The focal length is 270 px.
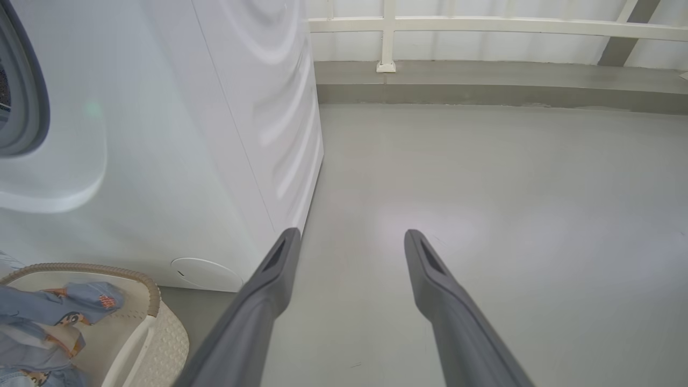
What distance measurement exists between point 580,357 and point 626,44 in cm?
119.8

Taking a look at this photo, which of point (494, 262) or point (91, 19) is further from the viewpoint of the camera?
point (494, 262)

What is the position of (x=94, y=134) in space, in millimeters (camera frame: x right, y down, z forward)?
(-237, -56, 239)

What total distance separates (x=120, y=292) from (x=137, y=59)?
35.5 centimetres

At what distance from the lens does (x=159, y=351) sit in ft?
1.008

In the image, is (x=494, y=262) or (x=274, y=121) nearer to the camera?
(x=274, y=121)

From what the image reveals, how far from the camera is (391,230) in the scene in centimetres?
52.7

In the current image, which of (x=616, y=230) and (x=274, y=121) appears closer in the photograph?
(x=274, y=121)

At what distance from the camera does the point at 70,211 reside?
1.009ft

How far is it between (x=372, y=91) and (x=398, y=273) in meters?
0.638

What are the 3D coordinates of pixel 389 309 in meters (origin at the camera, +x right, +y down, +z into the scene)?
(0.073, 0.184, 0.414)

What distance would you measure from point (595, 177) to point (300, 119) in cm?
69.2

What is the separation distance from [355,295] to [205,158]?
0.319 m

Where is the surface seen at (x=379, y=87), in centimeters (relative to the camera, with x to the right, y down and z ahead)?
(12.0, -34.9, 86.9)

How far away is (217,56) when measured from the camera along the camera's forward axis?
224 mm

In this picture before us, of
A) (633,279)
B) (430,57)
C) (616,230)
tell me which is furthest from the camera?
(430,57)

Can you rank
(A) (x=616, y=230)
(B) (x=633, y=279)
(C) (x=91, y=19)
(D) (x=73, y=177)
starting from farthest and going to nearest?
(A) (x=616, y=230) > (B) (x=633, y=279) > (D) (x=73, y=177) > (C) (x=91, y=19)

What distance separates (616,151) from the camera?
66.6 cm

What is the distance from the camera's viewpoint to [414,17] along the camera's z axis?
0.810 meters

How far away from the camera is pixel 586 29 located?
2.593ft

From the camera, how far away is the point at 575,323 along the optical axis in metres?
0.375

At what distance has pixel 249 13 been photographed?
0.269 m

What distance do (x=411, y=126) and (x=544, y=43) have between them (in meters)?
0.632
